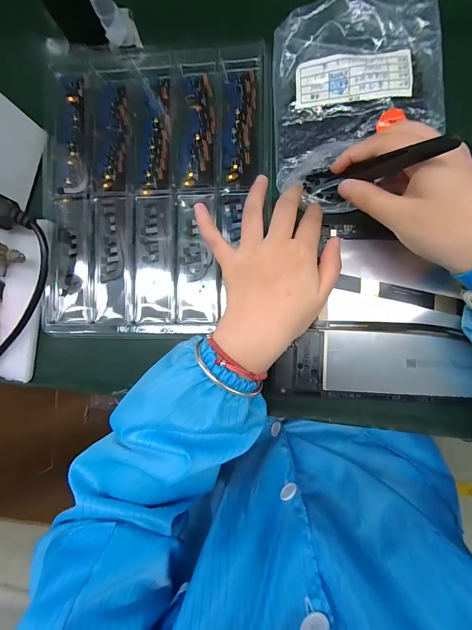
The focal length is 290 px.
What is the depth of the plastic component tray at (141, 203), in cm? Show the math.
Edges: (152, 49), (152, 333)
Actual size ~ 27.4 cm
Size in the image = 333 - 49 = 284 px
Depth = focal length * actual size / size in the image = 290 * 27.4 / 284 = 28.0 cm
